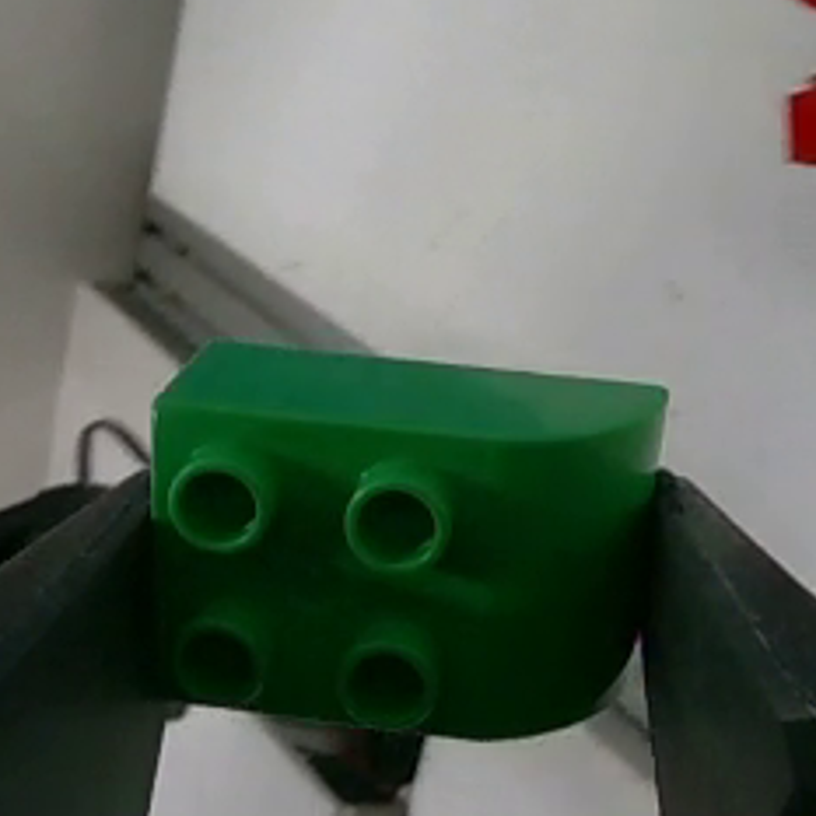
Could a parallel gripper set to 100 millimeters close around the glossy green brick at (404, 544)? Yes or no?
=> Yes.
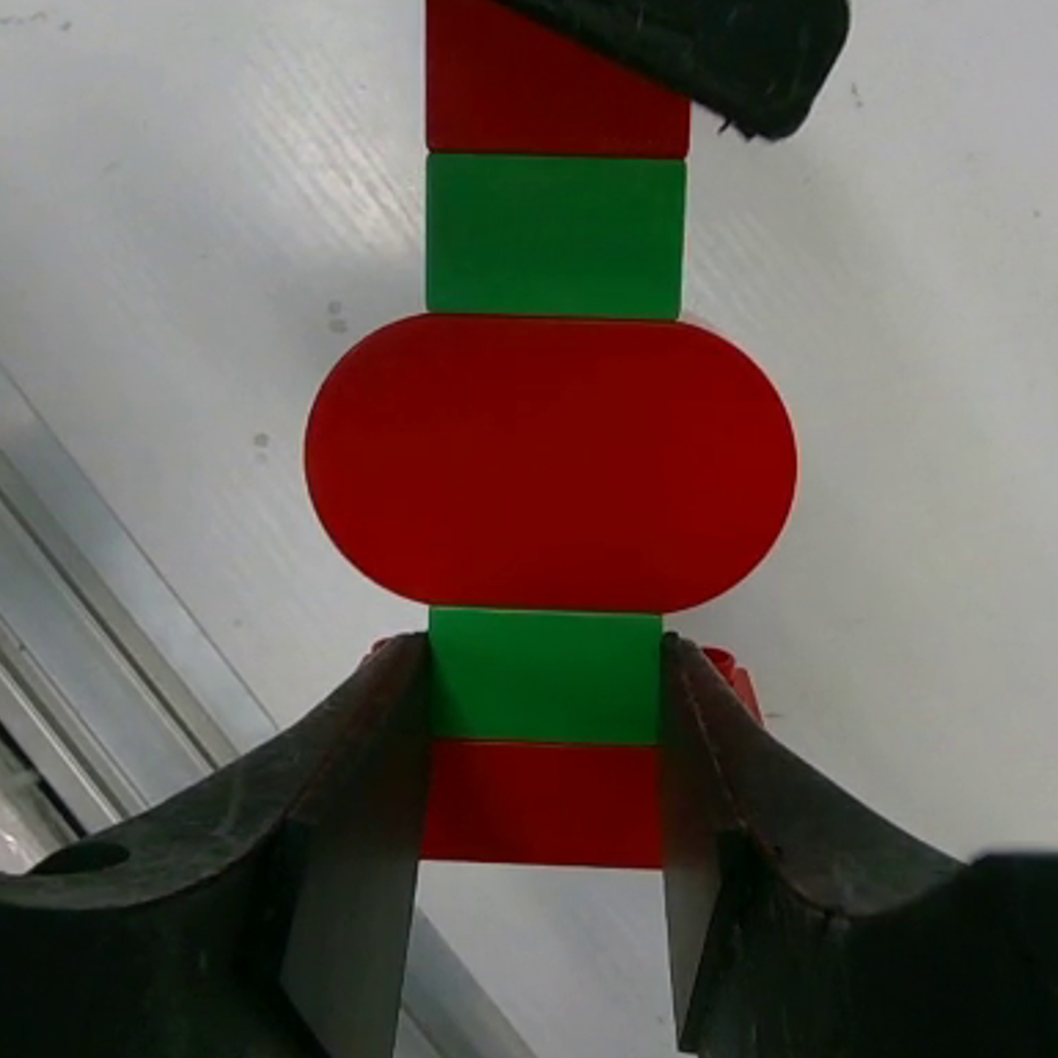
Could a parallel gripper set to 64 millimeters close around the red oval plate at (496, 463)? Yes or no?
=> Yes.
